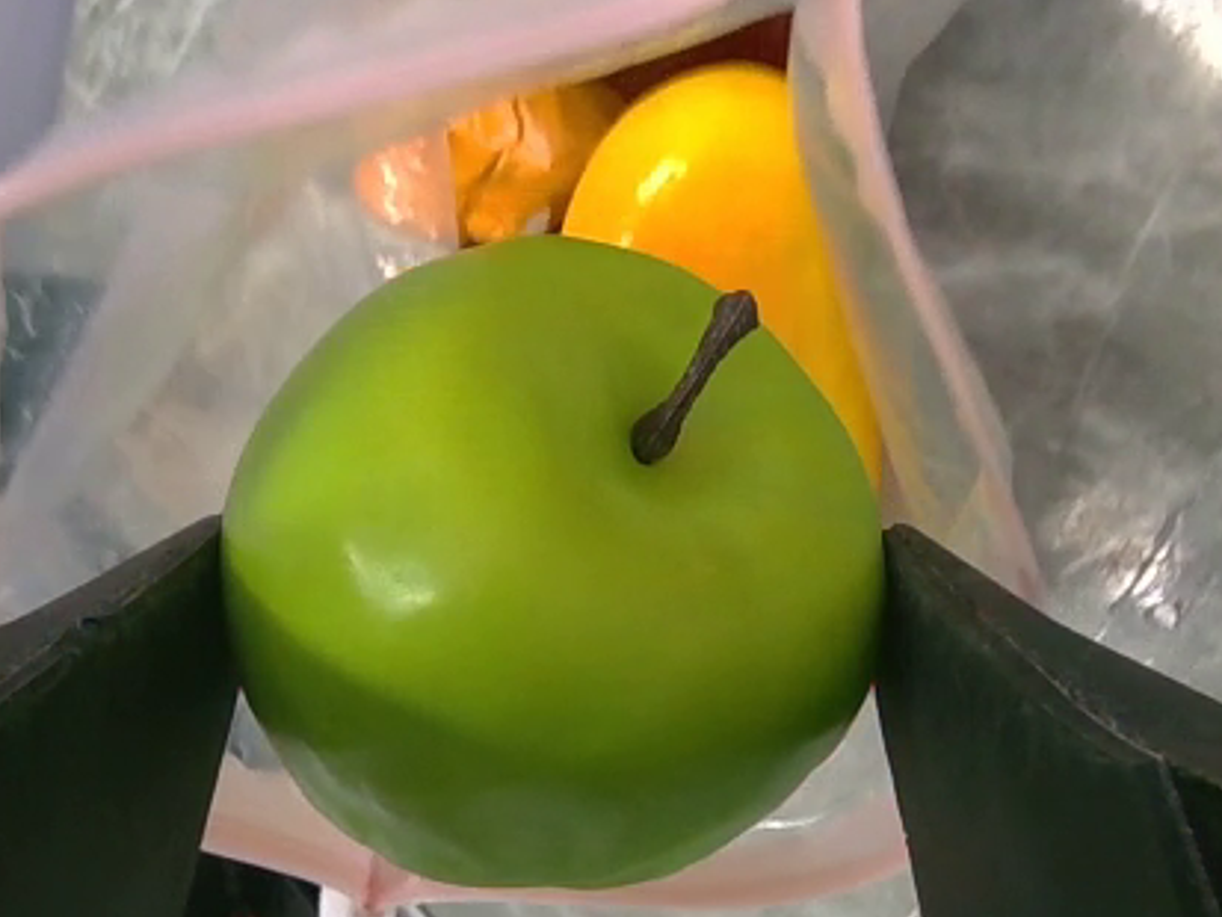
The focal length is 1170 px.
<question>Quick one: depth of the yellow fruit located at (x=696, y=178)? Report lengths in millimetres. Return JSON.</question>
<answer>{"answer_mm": 194}</answer>
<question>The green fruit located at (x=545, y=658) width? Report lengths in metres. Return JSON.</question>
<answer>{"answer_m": 0.070}</answer>
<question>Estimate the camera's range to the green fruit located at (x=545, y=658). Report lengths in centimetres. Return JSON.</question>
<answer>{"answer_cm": 10.9}</answer>
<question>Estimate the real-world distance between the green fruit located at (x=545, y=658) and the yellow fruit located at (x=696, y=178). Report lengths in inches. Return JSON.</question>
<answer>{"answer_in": 4.2}</answer>
